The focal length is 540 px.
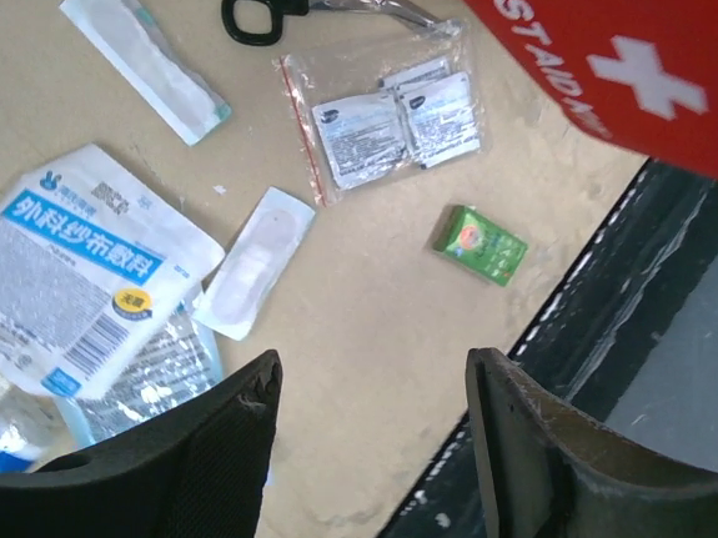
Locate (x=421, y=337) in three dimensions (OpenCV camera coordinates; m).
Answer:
(0.044, 0.048, 0.370)

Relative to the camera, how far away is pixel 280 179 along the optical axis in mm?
324

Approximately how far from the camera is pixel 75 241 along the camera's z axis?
0.912ft

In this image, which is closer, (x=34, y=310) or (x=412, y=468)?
(x=34, y=310)

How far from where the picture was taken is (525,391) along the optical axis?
4.25 inches

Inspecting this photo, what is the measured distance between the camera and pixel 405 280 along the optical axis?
359 millimetres

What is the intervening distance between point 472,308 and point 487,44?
7.12 inches

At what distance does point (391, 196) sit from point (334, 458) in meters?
0.179

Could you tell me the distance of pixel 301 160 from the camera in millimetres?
326

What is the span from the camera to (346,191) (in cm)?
33.4

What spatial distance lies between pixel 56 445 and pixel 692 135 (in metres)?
0.326

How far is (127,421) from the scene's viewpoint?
0.993 feet

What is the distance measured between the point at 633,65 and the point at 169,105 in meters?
0.237

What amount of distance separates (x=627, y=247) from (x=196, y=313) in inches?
12.75

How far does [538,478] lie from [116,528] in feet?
0.194

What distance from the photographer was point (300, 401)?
35.0 cm

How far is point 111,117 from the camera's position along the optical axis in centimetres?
29.3

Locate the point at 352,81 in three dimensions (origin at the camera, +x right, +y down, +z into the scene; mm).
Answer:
(-3, -113, 326)

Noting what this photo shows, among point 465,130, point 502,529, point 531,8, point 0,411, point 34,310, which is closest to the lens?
point 502,529

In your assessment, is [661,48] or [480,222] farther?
[480,222]

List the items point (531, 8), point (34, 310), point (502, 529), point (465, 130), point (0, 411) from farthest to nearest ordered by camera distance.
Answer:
point (465, 130) → point (0, 411) → point (34, 310) → point (531, 8) → point (502, 529)

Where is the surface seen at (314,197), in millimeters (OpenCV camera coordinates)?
(-26, -43, 332)

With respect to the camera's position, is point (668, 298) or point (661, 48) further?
point (668, 298)
